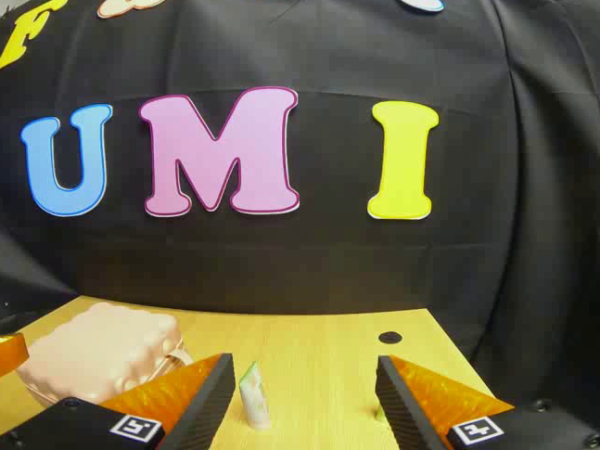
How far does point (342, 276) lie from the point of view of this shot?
716 millimetres
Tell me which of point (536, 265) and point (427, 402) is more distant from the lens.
point (536, 265)
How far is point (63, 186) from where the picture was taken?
570 millimetres
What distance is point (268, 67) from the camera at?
570 millimetres
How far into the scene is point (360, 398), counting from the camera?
438 millimetres
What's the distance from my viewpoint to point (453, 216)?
683 millimetres
